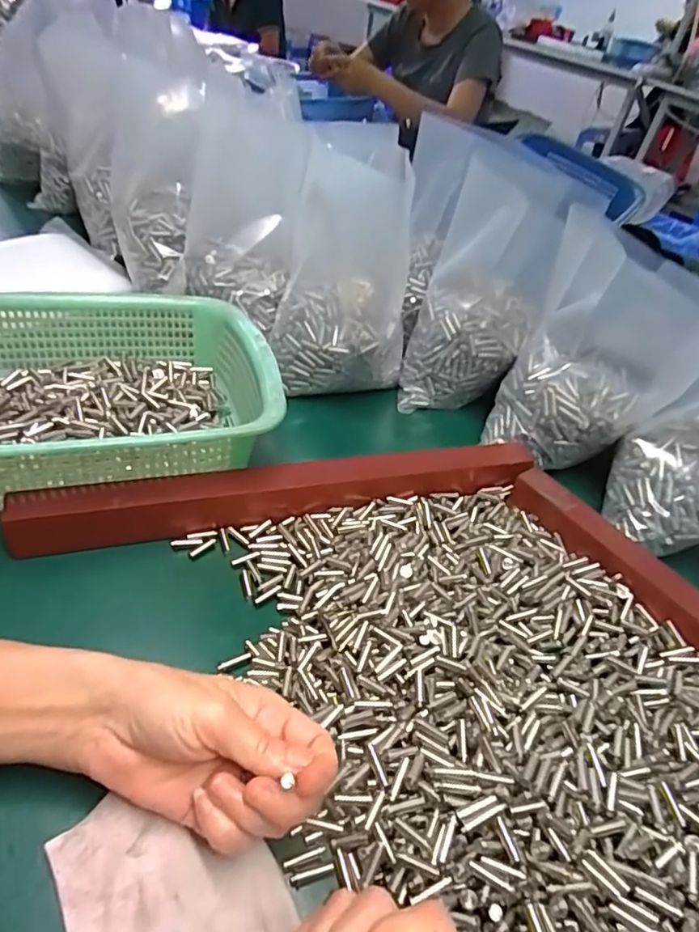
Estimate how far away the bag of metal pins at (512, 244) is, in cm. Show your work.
Endpoints: (475, 128), (456, 409)
Actual size: about 29.2 cm
Size in the image = sqrt((475 - 456)^2 + (409 - 128)^2) = 282 px
Focal length: about 560 px
Distance from the camera = focal length * actual size / size in the image = 560 * 29.2 / 282 = 58.0 cm
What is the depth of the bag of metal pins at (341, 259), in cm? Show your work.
Endpoints: (353, 122), (333, 393)
Actual size: about 26.6 cm
Size in the image = sqrt((353 - 333)^2 + (393 - 122)^2) = 272 px
Distance from the camera = focal length * actual size / size in the image = 560 * 26.6 / 272 = 54.8 cm
